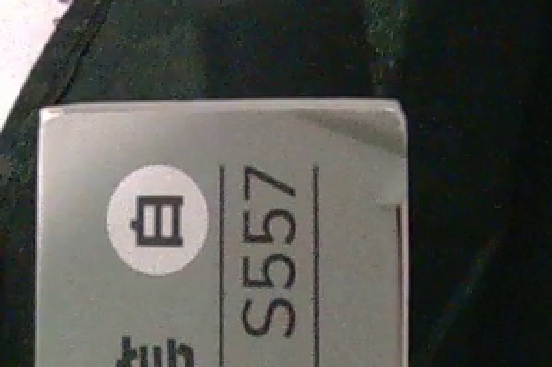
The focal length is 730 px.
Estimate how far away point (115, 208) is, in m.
0.06
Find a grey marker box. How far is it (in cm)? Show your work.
Position in the image: (223, 297)
Opposite edges: (37, 344), (404, 344)
Size in the image = 404 - 37 = 367 px
True size ~ 3.2 cm
Distance from the camera = focal length * true size / size in the image = 730 * 3.2 / 367 = 6.4 cm
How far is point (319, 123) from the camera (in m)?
0.06
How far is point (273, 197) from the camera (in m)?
0.06
